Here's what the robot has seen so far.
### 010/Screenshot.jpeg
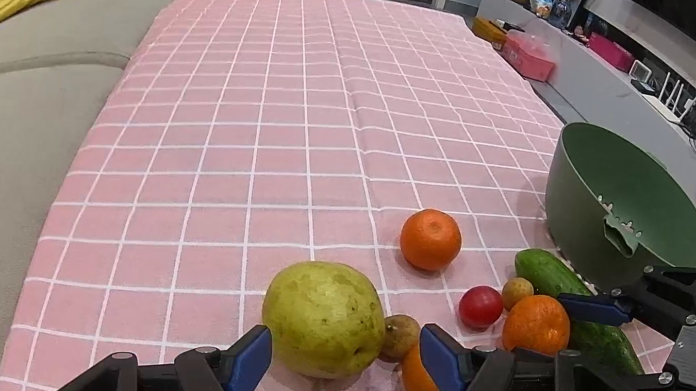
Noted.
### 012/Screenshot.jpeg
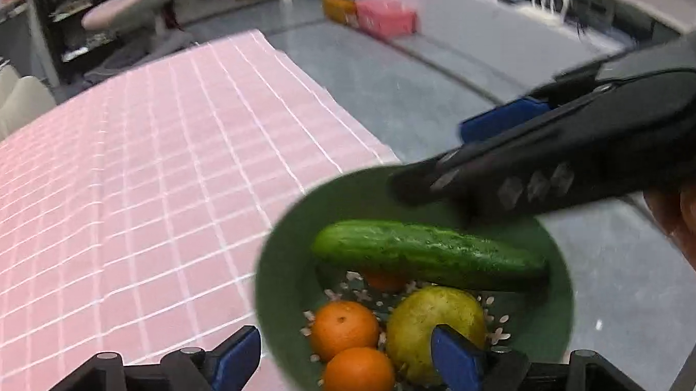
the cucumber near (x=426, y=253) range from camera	23.1 cm
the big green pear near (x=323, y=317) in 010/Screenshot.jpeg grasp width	6.0 cm
